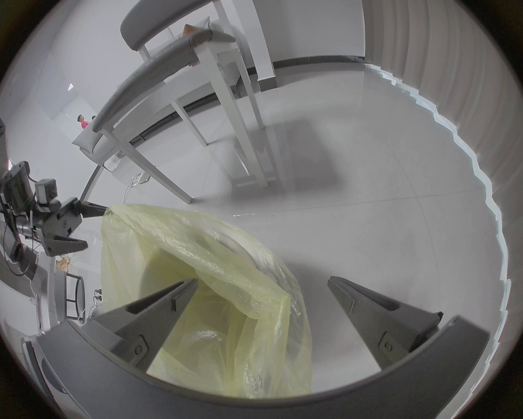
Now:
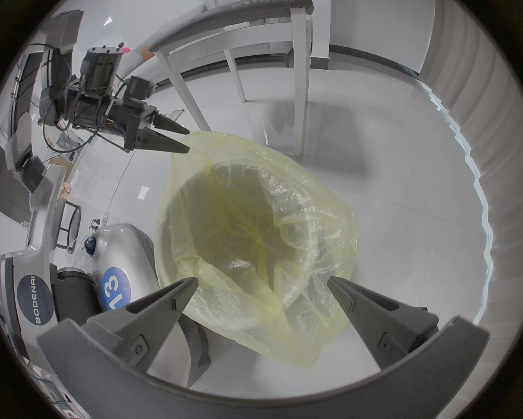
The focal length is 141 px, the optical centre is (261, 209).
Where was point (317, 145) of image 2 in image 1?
[283, 169]
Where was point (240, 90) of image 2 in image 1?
[199, 135]
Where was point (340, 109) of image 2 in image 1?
[298, 123]
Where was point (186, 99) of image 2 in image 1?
[141, 163]
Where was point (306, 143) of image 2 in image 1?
[271, 170]
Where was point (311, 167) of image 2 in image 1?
[282, 194]
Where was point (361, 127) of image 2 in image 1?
[323, 134]
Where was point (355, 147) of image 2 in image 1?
[322, 158]
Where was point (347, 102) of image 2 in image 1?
[303, 113]
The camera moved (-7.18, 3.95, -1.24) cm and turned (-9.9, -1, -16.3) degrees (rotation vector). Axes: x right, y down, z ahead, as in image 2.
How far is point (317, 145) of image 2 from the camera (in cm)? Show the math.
In image 1: (283, 169)
Lens distortion: too large to triangulate
Depth ~ 47.6 cm
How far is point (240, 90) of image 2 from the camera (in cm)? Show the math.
In image 1: (199, 135)
Lens distortion: too large to triangulate
Depth ~ 60.2 cm
